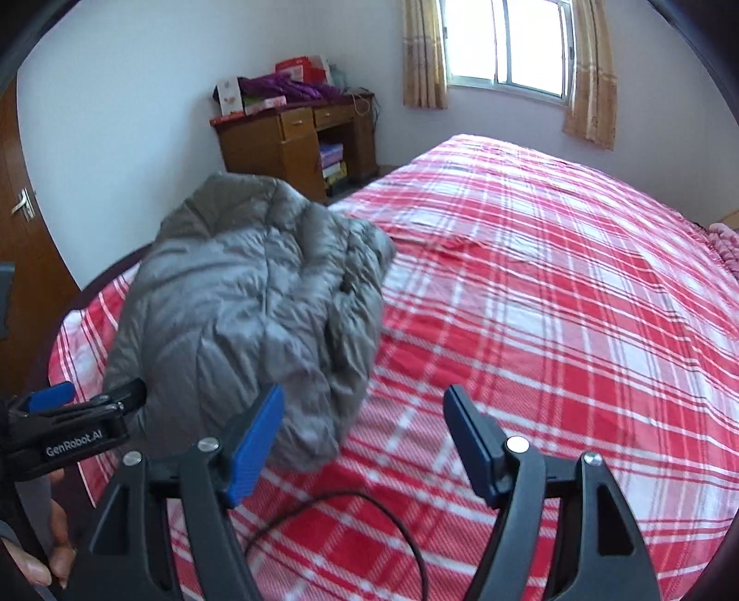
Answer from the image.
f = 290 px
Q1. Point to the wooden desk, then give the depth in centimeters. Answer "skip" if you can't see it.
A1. (296,144), 141 cm

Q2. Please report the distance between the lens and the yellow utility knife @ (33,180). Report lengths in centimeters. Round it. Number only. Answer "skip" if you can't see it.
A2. skip

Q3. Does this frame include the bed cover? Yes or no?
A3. Yes

